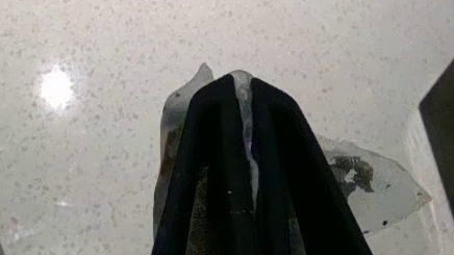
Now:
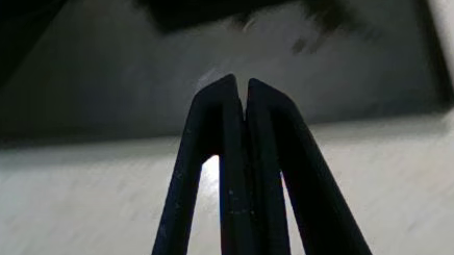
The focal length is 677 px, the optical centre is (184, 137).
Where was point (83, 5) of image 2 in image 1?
out of view
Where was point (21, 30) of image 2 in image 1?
out of view
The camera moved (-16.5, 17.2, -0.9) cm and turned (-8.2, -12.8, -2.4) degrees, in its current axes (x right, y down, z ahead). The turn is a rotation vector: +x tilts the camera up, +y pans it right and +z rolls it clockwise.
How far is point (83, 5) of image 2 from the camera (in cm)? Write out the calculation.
Match in image 1: out of view, so can't triangulate
Estimated depth ≈ 40.9 cm
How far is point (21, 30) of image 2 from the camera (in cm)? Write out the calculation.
Match in image 1: out of view, so can't triangulate
Estimated depth ≈ 40.2 cm
